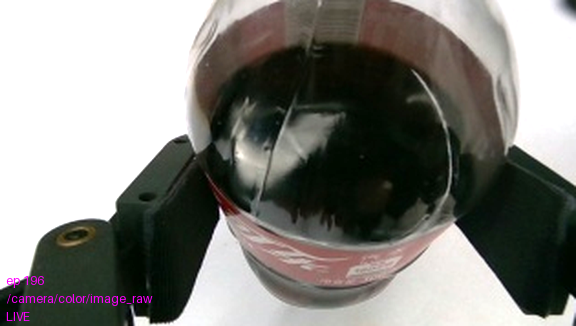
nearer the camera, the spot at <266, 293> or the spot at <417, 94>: The spot at <417, 94>.
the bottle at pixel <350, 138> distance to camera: 3 inches.
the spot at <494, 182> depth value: 3 inches.
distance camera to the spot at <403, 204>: 3 inches.
